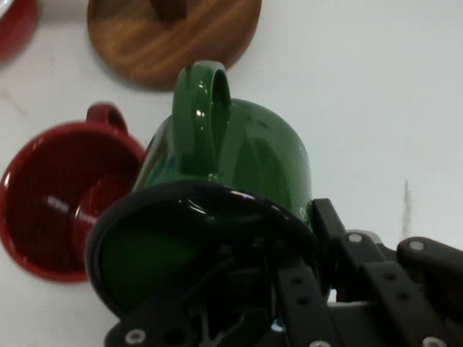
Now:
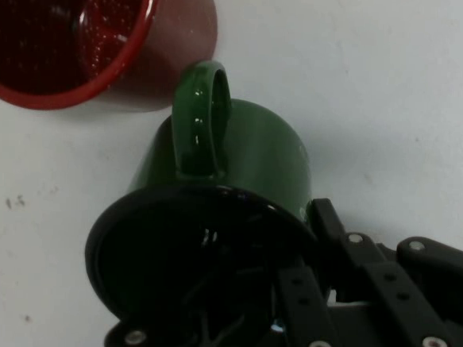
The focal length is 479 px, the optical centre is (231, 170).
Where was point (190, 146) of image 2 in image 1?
moved
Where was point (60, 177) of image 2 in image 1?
[41, 335]
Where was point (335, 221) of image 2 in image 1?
on the gripper
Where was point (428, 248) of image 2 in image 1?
on the gripper
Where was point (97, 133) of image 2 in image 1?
[78, 298]
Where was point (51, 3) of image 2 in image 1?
[61, 200]
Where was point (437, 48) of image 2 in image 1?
hidden
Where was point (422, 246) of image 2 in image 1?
on the gripper
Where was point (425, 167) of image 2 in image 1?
hidden
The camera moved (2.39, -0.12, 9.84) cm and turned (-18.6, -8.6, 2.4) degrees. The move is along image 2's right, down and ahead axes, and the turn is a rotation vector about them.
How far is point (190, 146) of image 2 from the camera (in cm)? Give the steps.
Same point in image 1: it moved, so can't triangulate
Depth ≈ 14.1 cm
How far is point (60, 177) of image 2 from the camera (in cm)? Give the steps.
Same point in image 1: (41, 335)
Lens distortion: small
With the camera's turn undone = (41, 335) rotated by (18.6, 8.6, -2.4) degrees = (132, 175)
Shift in x = 132 − 60 = 72 px
Pixels from centre = 132 − 231 = -99 px
Depth = (focal length × move right − pixels from centre × move ahead) / shift = (479 × 2.39 − (-99) × 9.84) / 72 = (1144.81 − (-974.16)) / 72 = 2118.97 / 72 = 29.4 cm
